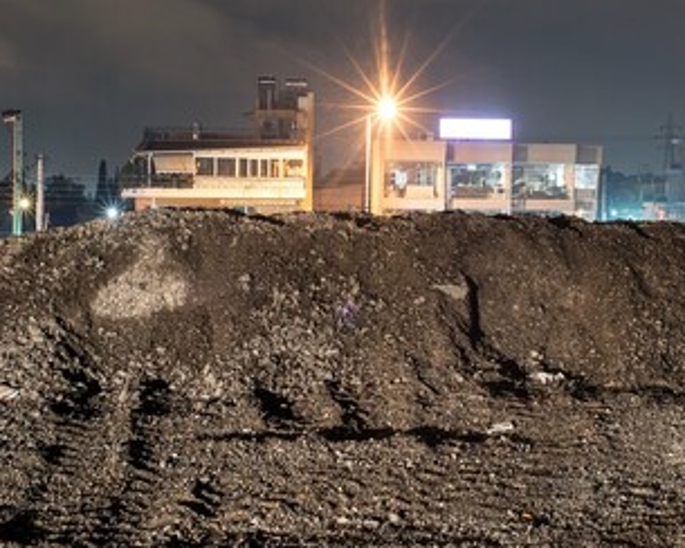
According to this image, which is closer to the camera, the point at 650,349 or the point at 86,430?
the point at 86,430

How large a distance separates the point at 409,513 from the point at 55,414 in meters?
5.23

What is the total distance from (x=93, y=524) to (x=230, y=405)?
15.5 feet

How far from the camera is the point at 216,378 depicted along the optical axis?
610 inches

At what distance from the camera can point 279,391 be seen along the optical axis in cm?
1522

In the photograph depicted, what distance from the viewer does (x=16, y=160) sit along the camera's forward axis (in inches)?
1449

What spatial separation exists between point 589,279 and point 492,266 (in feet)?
4.93

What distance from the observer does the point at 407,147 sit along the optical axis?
60.6 metres

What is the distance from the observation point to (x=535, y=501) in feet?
35.3

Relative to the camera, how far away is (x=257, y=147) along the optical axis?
176ft

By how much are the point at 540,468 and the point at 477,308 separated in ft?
19.9

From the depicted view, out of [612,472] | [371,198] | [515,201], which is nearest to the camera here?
[612,472]

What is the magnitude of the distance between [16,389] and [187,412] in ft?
6.97

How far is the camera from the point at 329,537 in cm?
979

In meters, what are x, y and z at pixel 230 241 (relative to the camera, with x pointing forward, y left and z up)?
(18.57, 1.75, 0.51)

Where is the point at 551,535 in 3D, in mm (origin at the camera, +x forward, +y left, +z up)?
(9791, -1684, -2105)

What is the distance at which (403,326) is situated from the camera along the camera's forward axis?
1685cm

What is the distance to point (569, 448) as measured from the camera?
41.6 feet

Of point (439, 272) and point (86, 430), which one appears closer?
point (86, 430)

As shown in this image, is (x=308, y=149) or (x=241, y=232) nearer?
(x=241, y=232)

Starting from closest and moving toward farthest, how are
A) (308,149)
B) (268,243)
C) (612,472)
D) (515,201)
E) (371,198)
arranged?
1. (612,472)
2. (268,243)
3. (371,198)
4. (308,149)
5. (515,201)

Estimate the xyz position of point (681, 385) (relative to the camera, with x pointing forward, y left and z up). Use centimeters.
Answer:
(1633, -460, -150)

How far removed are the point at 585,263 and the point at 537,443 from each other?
22.1ft
